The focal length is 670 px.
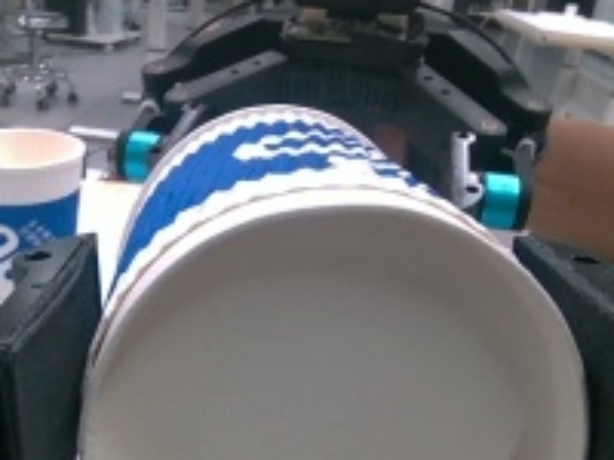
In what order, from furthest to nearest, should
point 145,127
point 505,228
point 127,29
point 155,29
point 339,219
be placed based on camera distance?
point 127,29 > point 155,29 > point 145,127 > point 505,228 > point 339,219

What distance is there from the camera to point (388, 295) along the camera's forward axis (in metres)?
0.08

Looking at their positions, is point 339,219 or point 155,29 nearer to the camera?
point 339,219

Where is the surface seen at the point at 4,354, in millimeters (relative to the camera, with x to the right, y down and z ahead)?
(-31, 13, 66)

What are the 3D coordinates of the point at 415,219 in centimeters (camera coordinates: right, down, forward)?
(1.1, -0.1, 7.1)

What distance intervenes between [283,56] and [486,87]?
0.216ft

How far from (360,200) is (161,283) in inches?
0.92

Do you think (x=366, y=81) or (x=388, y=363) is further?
(x=366, y=81)

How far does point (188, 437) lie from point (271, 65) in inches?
6.57

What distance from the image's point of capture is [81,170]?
39.6 cm

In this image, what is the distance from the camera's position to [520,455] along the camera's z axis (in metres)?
0.08

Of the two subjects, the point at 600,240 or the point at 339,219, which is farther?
the point at 600,240

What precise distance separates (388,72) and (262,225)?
0.17 metres

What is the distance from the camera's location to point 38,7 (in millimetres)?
4158

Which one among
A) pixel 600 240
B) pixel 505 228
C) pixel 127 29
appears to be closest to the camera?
pixel 505 228

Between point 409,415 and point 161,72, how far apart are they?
0.17 m

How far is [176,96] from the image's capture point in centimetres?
21.0

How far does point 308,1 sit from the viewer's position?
0.23 meters

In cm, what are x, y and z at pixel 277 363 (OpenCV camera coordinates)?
(-0.3, 1.5, 7.5)

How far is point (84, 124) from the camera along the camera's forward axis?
9.791 ft

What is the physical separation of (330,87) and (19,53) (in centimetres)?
436.5

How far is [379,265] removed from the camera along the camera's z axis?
0.246ft

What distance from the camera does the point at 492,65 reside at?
0.720 ft
